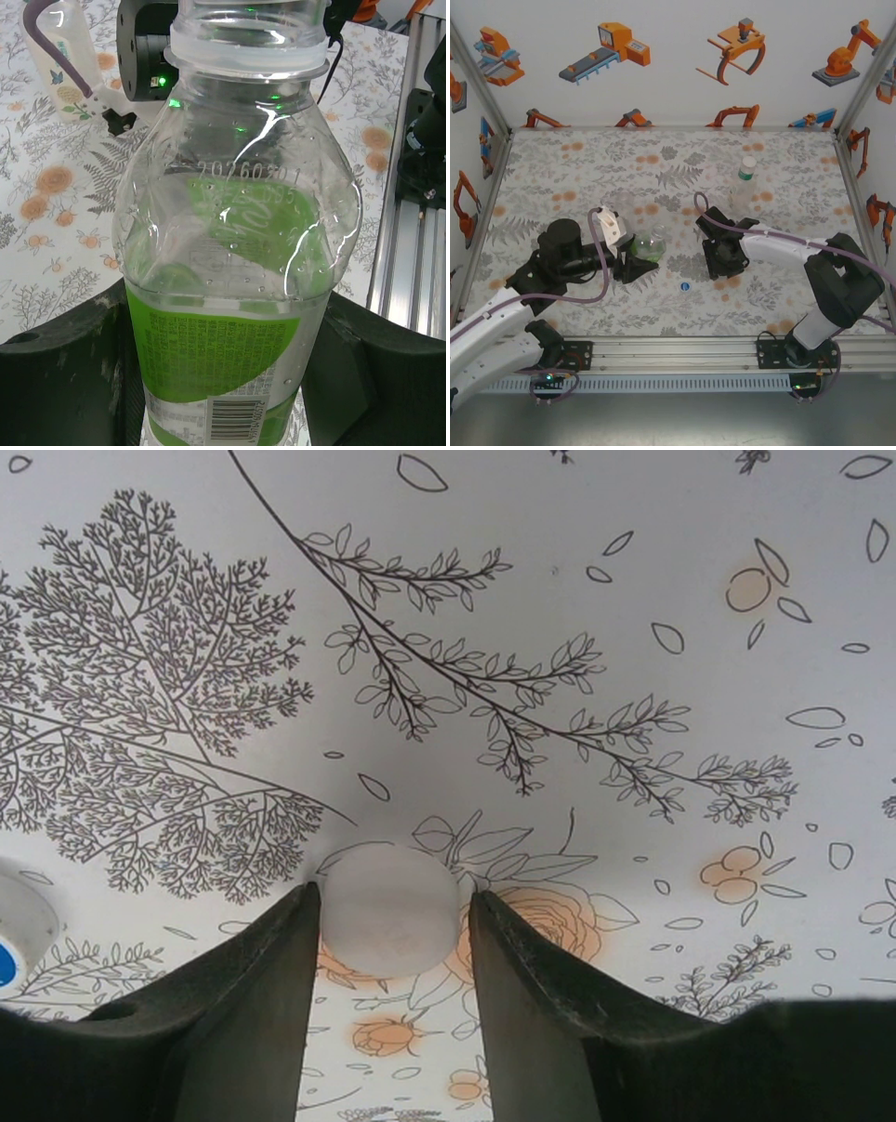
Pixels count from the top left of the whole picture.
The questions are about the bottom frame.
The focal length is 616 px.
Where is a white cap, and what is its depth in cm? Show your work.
Position in the image: (390, 897)
Endpoints: (322, 910), (461, 910)
Size in pixels = 461 - 322 = 139 px
Real size ≈ 3.2 cm
Distance = focal length × real size / size in pixels = 616 × 3.2 / 139 = 14.2 cm
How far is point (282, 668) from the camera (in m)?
0.12
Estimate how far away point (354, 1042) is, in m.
0.18
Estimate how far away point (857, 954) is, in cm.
15.6
